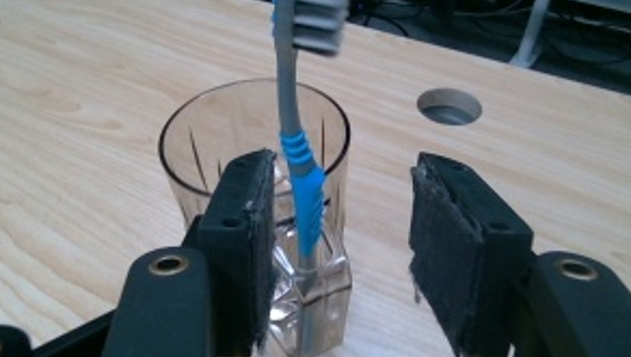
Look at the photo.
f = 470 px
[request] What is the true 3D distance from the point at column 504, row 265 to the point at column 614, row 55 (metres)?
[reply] That's roughly 1.914 m.
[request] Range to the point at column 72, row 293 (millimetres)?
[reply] The depth is 253 mm.
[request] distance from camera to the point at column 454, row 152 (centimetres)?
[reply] It's about 33.1 cm away.
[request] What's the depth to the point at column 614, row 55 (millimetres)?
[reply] Approximately 1641 mm.
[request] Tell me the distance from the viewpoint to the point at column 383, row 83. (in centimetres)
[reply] It's roughly 39.4 cm from the lens.
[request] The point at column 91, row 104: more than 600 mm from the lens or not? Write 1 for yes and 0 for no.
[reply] 0
